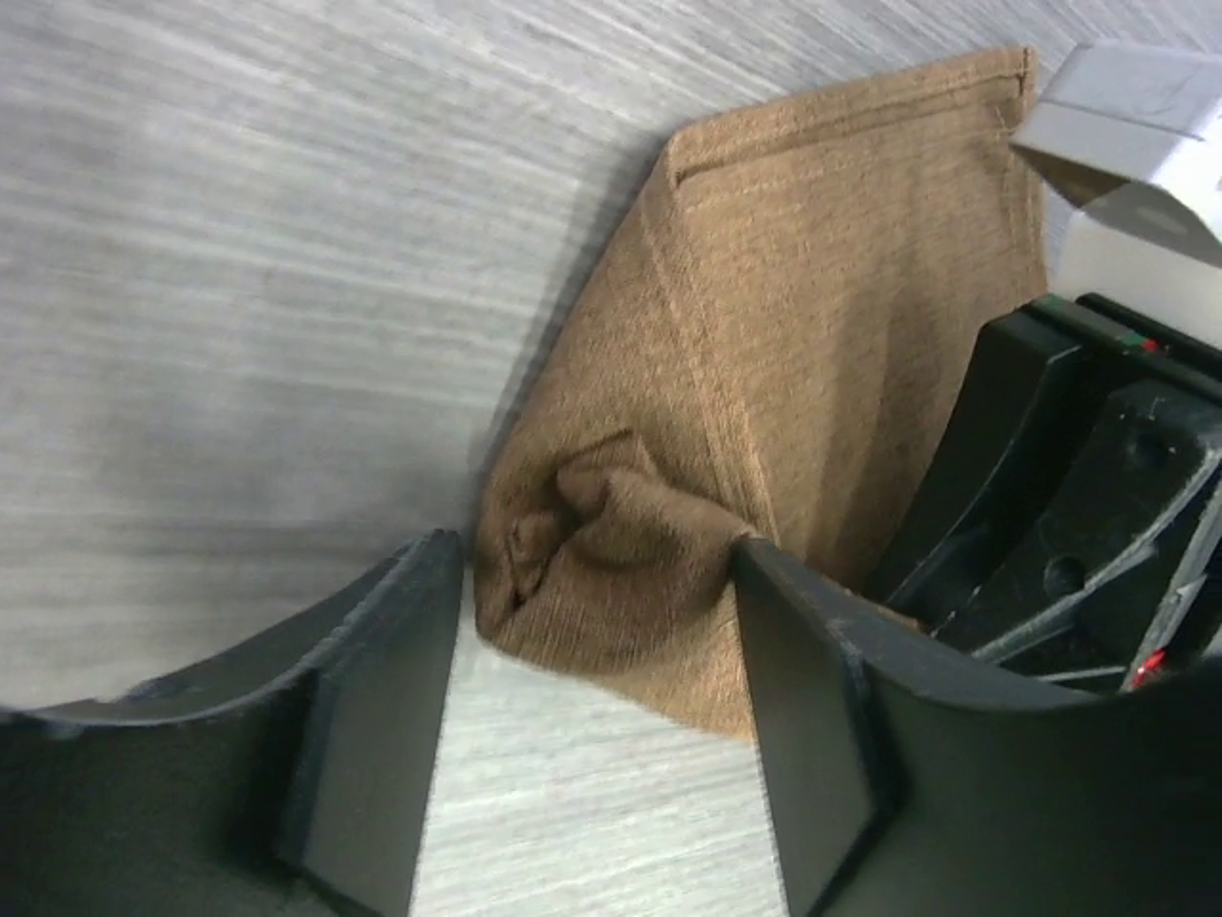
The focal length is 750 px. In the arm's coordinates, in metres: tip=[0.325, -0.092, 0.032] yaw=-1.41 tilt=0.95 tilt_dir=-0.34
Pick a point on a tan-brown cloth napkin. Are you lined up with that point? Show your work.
Tan-brown cloth napkin: at (753, 373)
Going straight down, the gripper lands at: (586, 551)
Offset right in the image: about 0.061 m
Offset up in the image: about 0.038 m
Image right, in the arm's axes = (cos(yaw), sin(yaw)) = (cos(-1.41), sin(-1.41)) = (0.160, -0.987)
Image up, in the arm's axes = (-sin(yaw), cos(yaw)) = (0.987, 0.160)
Move = offset right * image right + offset up * image up = 0.061 * (0.160, -0.987) + 0.038 * (0.987, 0.160) = (0.047, -0.054) m
Target = tip + move = (0.325, -0.092) + (0.047, -0.054) = (0.372, -0.146) m
Length of the move = sqrt(0.047^2 + (-0.054)^2) = 0.072 m
Lined up (within 0.02 m)? 0.072 >= 0.02, so no
